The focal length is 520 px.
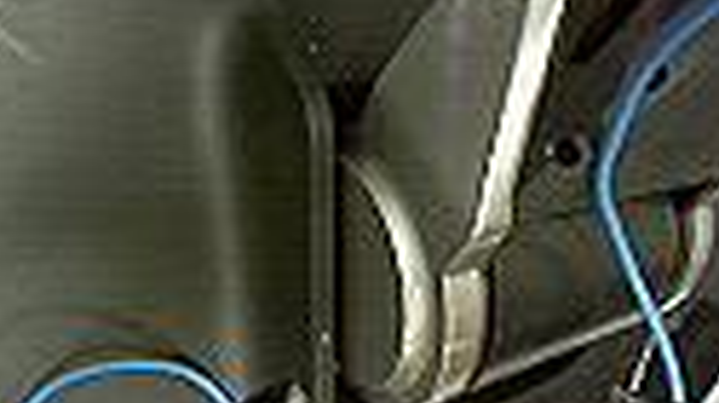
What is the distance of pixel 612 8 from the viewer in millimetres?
148

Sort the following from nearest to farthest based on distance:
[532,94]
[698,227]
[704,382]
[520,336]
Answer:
[532,94]
[520,336]
[698,227]
[704,382]

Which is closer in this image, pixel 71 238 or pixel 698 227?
pixel 71 238

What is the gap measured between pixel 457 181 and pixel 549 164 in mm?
30

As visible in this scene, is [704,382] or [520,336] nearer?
[520,336]

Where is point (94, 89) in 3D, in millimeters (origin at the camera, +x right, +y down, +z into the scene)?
(-103, -44, 200)

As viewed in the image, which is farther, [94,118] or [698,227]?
[698,227]

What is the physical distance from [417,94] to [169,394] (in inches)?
6.51

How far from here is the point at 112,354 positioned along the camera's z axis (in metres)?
0.213

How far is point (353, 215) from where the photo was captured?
0.677 feet

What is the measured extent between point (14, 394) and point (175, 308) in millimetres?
66

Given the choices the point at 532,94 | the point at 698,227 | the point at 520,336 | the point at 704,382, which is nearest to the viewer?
the point at 532,94

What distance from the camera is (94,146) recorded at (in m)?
0.202

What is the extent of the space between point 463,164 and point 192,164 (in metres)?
0.117

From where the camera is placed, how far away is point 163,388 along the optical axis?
22.2 centimetres

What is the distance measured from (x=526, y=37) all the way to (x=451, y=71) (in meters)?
0.028

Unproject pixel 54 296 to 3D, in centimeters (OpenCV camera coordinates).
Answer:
(-11.9, 3.7, 20.0)

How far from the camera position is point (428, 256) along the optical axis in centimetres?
18.5

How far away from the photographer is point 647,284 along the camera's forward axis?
23.4 cm

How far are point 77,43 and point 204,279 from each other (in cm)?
10.7

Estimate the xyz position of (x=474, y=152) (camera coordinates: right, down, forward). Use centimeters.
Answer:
(3.7, -1.6, 16.7)

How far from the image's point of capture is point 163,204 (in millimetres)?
217

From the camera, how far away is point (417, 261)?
18.6cm
